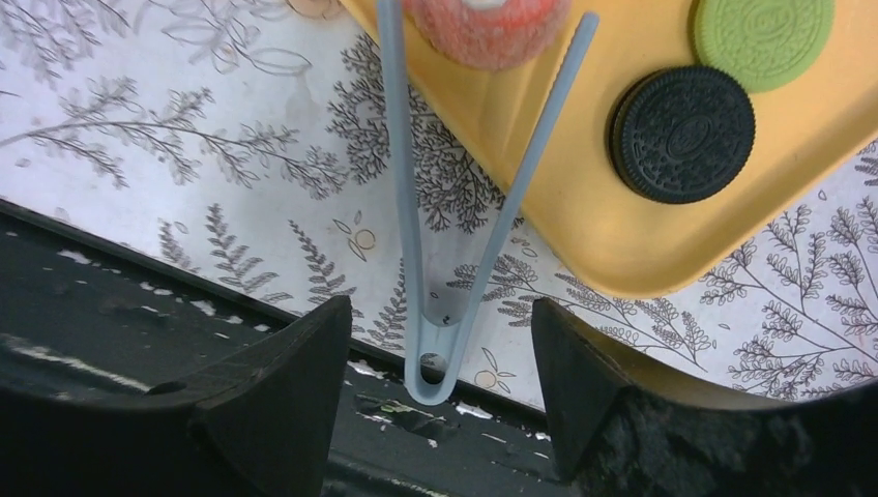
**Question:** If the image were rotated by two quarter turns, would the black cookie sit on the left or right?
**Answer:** Left.

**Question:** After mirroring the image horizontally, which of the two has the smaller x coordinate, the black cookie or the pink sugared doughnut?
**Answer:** The black cookie.

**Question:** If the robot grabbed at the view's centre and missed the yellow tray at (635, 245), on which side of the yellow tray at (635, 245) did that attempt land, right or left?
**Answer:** Left.

